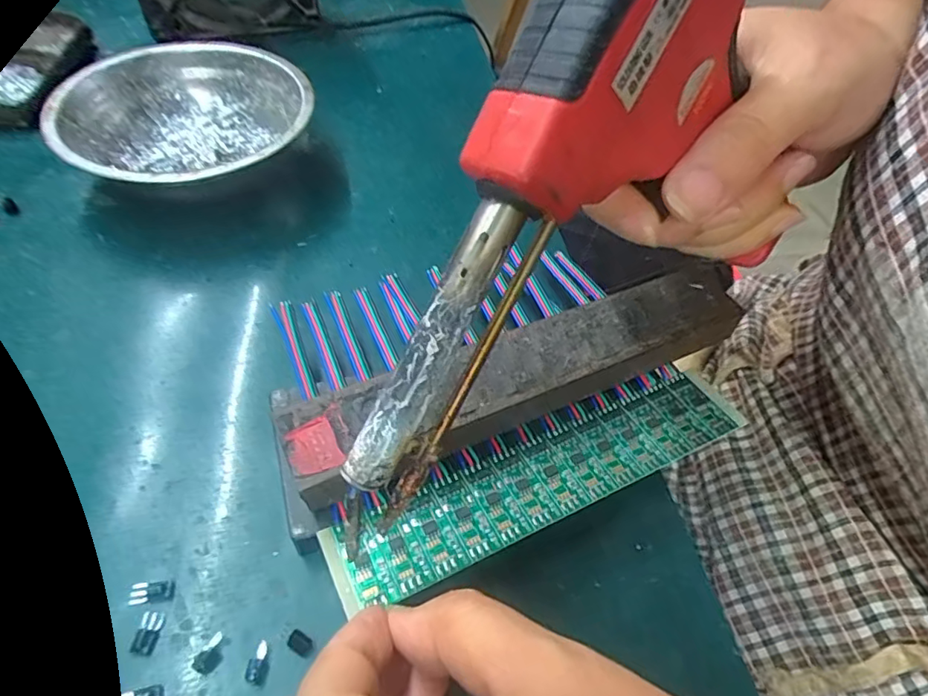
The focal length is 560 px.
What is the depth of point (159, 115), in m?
0.284
